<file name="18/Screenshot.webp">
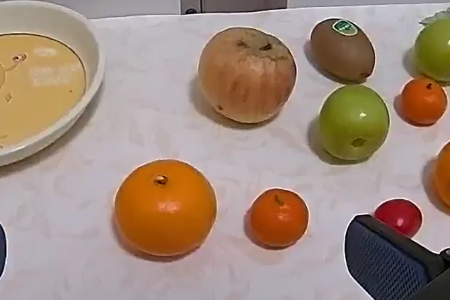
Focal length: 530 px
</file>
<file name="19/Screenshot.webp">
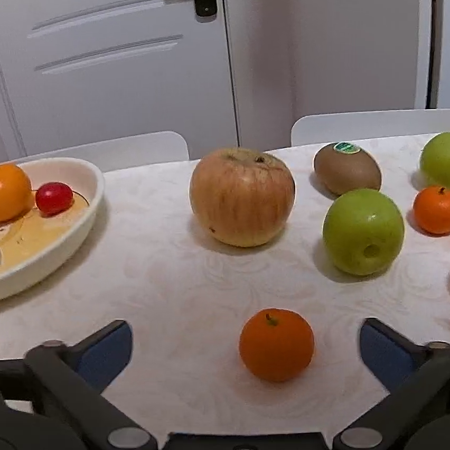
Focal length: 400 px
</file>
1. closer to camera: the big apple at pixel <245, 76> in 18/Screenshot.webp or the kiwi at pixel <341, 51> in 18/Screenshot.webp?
The big apple.
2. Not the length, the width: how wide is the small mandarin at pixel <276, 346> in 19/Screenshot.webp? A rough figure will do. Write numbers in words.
Four centimetres.
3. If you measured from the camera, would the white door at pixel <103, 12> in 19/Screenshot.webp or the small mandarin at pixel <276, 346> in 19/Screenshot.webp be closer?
The small mandarin.
